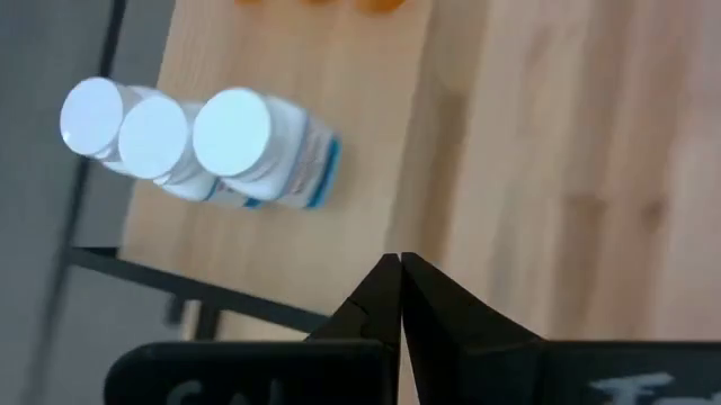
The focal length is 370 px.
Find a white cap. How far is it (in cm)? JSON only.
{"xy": [233, 125], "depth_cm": 15.4}
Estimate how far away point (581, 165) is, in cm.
32.2
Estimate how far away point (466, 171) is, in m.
0.348
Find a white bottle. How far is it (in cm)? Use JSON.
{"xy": [264, 145], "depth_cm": 15.0}
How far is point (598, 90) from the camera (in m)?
0.323
